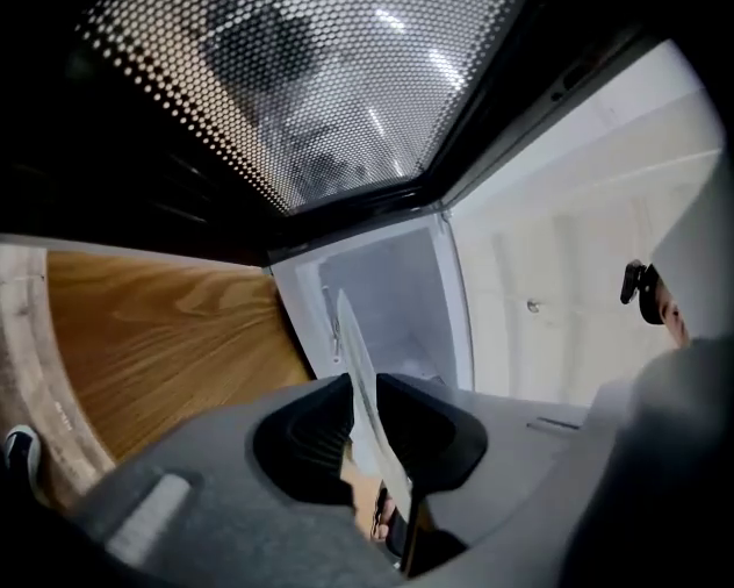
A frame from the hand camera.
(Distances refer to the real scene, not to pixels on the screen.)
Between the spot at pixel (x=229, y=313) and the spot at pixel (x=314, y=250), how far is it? 109mm
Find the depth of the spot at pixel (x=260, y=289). 191mm
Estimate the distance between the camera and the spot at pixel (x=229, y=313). 131mm
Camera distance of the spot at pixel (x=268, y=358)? 167mm
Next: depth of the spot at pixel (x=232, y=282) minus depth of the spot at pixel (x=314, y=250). -47mm
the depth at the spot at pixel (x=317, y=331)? 220mm
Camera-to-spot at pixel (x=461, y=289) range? 217mm
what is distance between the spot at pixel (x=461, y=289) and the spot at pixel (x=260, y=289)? 255mm
